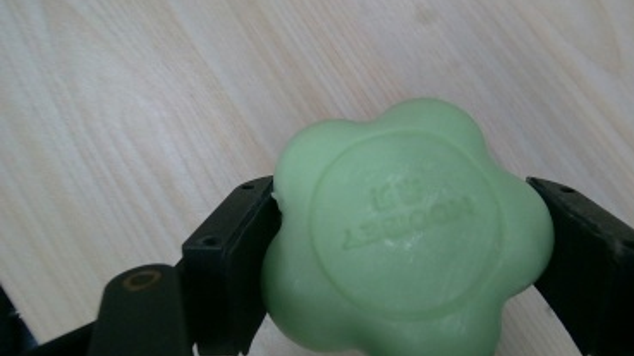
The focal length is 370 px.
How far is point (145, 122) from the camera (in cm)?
14.0
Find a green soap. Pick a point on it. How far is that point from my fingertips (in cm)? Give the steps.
Where the fingertips would meet: pixel (393, 193), depth ~ 11.2 cm
Green soap: pixel (413, 241), depth ~ 6.9 cm
Forward = object depth - fingertip depth = 6.9 - 11.2 = -4.3 cm
Right of the fingertips ~ 0.0 cm
Down from the fingertips ~ 0.6 cm
Total distance = sqrt(forward**2 + right**2 + down**2) = sqrt((-4.3)**2 + 0.0**2 + 0.6**2) = 4.3 cm
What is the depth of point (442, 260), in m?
0.069
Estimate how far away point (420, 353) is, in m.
0.066
